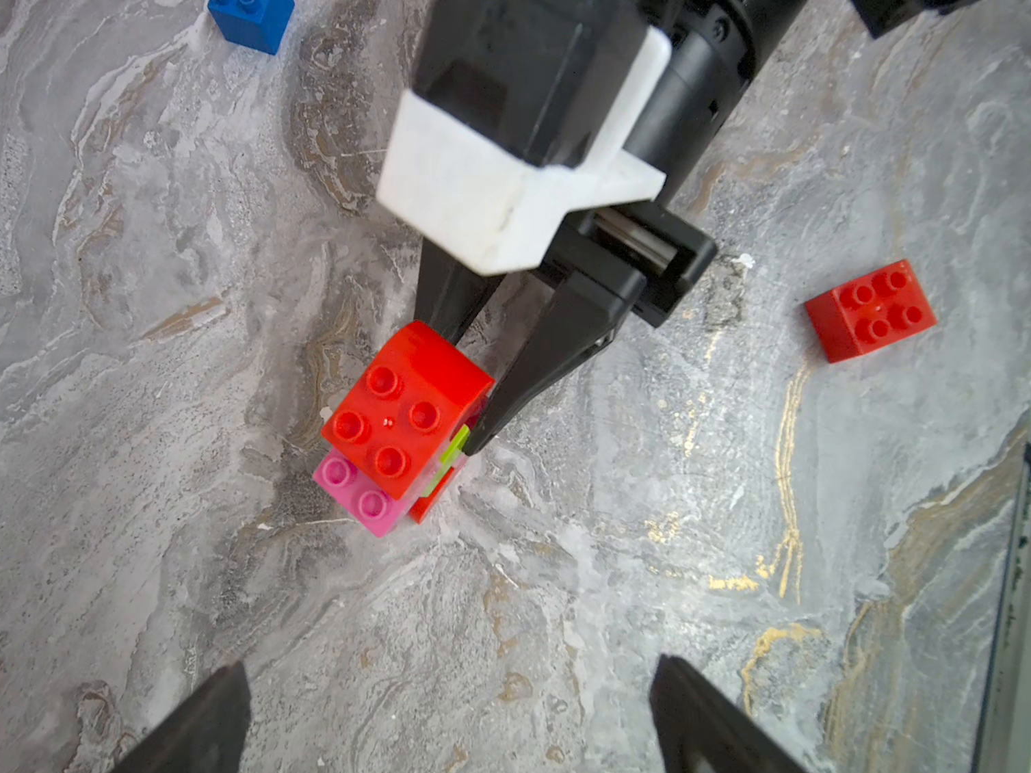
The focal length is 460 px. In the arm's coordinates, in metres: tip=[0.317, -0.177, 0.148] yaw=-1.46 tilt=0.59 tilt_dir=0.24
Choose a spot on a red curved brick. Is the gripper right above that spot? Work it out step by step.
Red curved brick: at (406, 408)
Spot straight below the gripper: (474, 561)
Offset right in the image ≈ -0.019 m
Offset up in the image ≈ 0.061 m
Image right, in the arm's axes = (cos(yaw), sin(yaw)) = (cos(-1.46), sin(-1.46)) = (0.111, -0.994)
Image up, in the arm's axes = (-sin(yaw), cos(yaw)) = (0.994, 0.111)
Move = offset right × image right + offset up × image up = -0.019 × (0.111, -0.994) + 0.061 × (0.994, 0.111) = (0.059, 0.026) m
New position = tip + move = (0.317, -0.177) + (0.059, 0.026) = (0.376, -0.151) m
Distance to move = √(0.059² + 0.026²) = 0.064 m
Lined up (within 0.02 m)? 0.064 ≥ 0.02, so no
